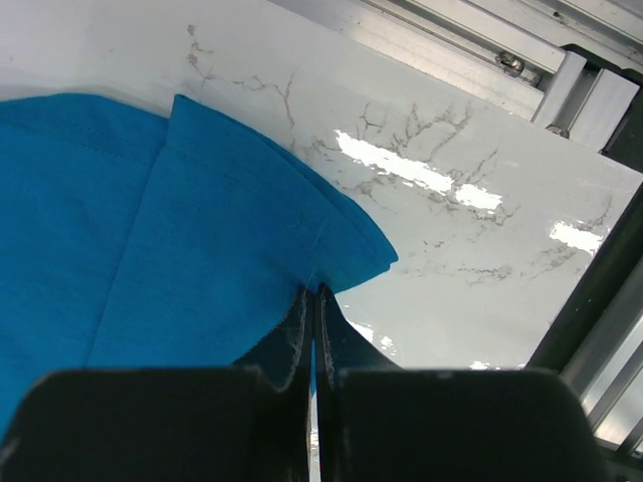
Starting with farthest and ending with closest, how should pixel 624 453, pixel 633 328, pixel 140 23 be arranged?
pixel 624 453 → pixel 633 328 → pixel 140 23

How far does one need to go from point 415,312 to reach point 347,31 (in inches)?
5.08

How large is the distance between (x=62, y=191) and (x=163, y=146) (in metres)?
0.04

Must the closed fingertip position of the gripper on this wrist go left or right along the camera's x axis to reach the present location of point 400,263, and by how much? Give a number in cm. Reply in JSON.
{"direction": "right", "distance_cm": 3.9}

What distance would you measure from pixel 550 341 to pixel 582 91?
12.2 centimetres

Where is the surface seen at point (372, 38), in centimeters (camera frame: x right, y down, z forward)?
(2.2, -8.6, 16.5)

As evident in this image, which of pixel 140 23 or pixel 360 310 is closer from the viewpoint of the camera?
pixel 140 23

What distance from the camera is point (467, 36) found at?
0.563 feet

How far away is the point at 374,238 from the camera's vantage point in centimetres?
15.9

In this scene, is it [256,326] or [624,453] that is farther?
[624,453]

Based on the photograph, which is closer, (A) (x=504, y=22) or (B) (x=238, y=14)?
(B) (x=238, y=14)

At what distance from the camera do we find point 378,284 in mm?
182

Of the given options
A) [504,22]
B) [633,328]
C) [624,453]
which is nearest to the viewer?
[504,22]

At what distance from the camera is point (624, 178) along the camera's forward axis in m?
0.17

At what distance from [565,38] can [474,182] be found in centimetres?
8.3

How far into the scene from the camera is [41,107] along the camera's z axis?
5.74 inches

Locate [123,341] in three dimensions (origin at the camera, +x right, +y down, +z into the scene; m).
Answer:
(-0.088, 0.045, 0.175)

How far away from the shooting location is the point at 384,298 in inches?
7.25

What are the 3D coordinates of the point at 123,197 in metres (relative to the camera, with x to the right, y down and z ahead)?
(-0.078, -0.018, 0.155)

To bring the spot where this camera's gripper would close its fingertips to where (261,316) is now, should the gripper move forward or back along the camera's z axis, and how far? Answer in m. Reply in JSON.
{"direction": "forward", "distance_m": 0.022}

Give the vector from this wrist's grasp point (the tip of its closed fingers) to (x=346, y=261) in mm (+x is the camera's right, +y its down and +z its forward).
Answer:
(13, -13, 11)

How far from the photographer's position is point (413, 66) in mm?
168

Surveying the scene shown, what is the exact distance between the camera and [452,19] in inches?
6.53

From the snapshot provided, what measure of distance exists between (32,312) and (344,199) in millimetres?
145

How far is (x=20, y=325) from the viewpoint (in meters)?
0.17

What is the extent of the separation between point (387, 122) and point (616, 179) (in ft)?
0.35

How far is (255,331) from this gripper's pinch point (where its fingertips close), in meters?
0.04
